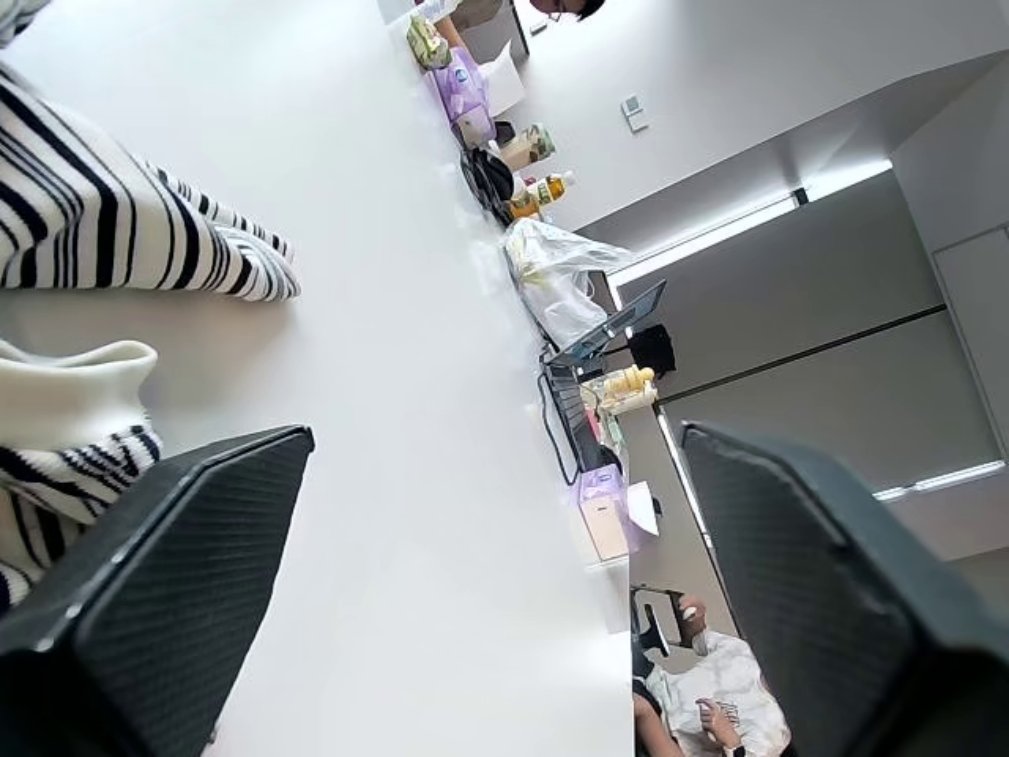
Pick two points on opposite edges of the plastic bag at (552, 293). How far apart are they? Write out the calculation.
Physical span: about 17.7 cm
Opposite edges: (542, 326), (573, 233)
Span in the image = sqrt((573 - 542)^2 + (326 - 233)^2) = 98 px
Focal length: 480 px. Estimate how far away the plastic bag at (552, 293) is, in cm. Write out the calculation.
Depth = focal length * physical span / span in the image = 480 * 17.7 / 98 = 86.7 cm
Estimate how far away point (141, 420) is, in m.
0.122
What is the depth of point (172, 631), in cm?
6.1
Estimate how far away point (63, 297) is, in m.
0.137
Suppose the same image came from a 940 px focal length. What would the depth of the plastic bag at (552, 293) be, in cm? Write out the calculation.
Depth = focal length * physical span / span in the image = 940 * 17.7 / 98 = 169.8 cm
